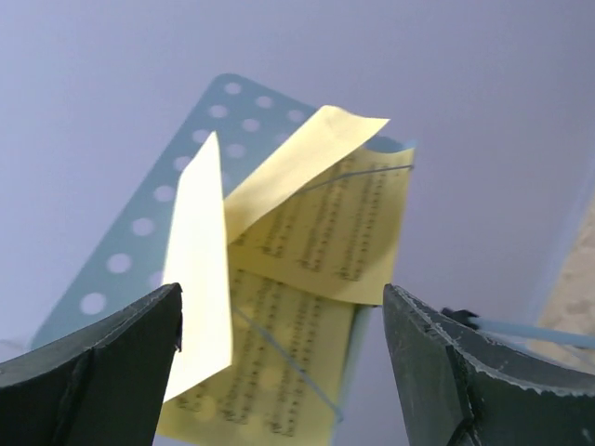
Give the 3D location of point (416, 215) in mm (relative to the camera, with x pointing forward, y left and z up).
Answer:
(759, -228, 15)

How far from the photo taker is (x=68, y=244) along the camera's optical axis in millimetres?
693

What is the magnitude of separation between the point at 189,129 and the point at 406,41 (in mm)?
487

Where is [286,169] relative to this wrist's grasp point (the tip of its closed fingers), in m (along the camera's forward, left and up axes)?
(0.212, 0.004, 0.074)

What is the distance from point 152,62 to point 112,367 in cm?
70.6

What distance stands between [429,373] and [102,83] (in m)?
0.745

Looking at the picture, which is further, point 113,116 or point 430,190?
point 430,190

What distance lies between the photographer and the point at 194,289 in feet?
0.953

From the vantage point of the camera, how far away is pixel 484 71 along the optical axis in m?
0.748

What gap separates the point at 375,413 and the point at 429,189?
0.445 metres

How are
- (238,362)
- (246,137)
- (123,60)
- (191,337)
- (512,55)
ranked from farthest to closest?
(512,55)
(123,60)
(246,137)
(238,362)
(191,337)

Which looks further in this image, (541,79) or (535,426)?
(541,79)

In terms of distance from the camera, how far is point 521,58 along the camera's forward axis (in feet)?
2.460

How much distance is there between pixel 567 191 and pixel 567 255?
0.424ft

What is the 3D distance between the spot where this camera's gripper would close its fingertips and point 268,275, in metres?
0.246

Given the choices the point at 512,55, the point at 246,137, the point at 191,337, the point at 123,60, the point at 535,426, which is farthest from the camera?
the point at 512,55

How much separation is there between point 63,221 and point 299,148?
1.686 feet

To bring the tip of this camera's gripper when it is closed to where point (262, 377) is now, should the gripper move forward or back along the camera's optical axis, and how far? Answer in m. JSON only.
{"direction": "forward", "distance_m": 0.202}

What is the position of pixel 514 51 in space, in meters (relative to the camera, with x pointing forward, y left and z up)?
(0.748, -0.412, 0.326)

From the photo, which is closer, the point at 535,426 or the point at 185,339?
the point at 535,426

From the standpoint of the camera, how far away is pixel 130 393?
101 mm

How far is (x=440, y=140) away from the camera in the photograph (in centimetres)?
75.2

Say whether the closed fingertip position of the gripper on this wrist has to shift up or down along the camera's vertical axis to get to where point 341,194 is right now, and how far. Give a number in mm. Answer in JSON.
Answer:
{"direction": "up", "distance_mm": 57}

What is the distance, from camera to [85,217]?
693mm

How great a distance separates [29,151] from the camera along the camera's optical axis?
67.8 cm

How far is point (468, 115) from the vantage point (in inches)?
29.58

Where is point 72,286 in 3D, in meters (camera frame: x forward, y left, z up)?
(0.356, 0.201, -0.057)
